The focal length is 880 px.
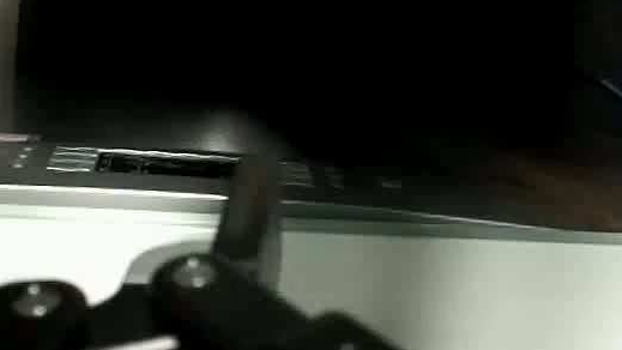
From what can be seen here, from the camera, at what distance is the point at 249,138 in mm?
856

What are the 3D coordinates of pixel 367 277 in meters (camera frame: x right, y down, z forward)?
(0.040, 0.070, 0.616)

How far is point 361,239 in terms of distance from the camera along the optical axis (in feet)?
1.999

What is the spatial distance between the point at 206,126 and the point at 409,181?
0.812ft

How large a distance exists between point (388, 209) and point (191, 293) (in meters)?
0.528

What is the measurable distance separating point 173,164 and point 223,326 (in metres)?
0.592

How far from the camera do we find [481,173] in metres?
0.855

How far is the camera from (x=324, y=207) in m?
0.627

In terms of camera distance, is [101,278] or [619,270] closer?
[101,278]

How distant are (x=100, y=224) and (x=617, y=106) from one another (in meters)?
1.346

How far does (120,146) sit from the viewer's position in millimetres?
737

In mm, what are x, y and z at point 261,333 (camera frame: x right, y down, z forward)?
(-5, 18, 101)

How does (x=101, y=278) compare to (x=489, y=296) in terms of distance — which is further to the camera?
(x=489, y=296)

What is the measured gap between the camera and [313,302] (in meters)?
0.613

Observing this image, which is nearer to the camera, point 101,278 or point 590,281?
point 101,278

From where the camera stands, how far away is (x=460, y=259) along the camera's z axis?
0.622m

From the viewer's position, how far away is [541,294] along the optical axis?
25.04 inches

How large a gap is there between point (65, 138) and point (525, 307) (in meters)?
0.401

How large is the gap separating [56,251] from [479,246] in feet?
0.931

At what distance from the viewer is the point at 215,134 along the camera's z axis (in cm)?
84.6

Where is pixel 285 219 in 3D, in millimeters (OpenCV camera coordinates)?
(-17, 30, 607)
